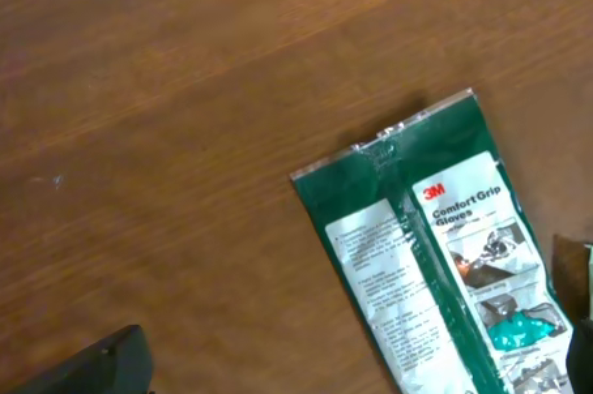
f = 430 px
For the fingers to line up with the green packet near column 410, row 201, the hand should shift 35 millimeters right.
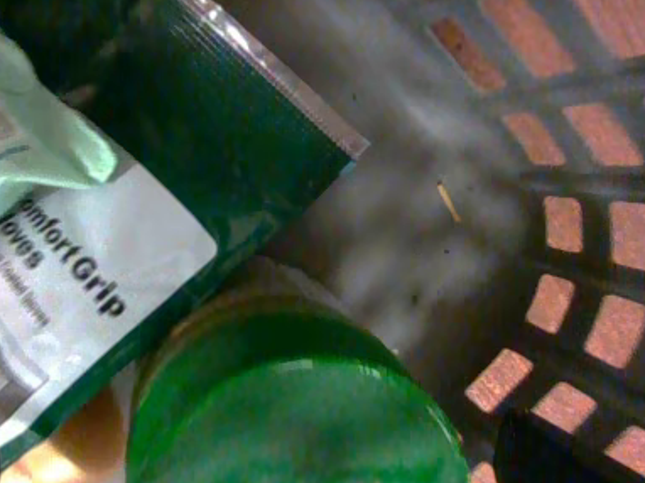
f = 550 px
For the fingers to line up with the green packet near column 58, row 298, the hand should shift 45 millimeters left.
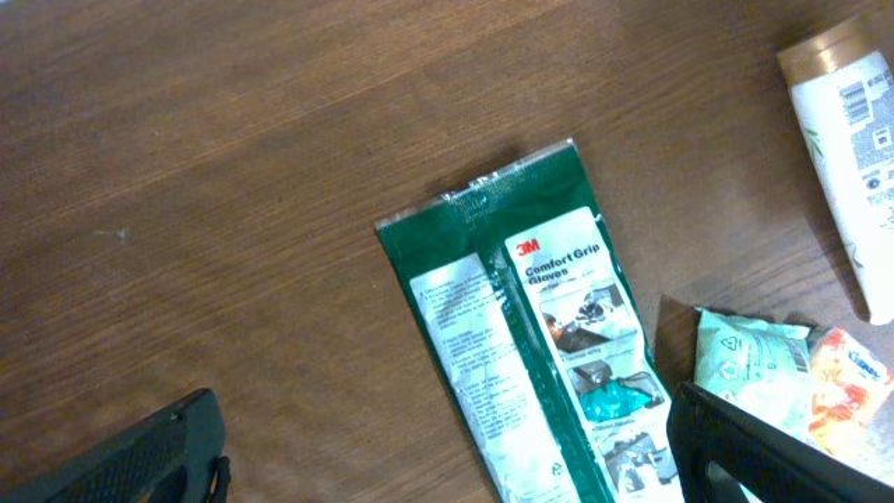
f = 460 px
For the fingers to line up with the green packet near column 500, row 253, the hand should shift 35 millimeters right.
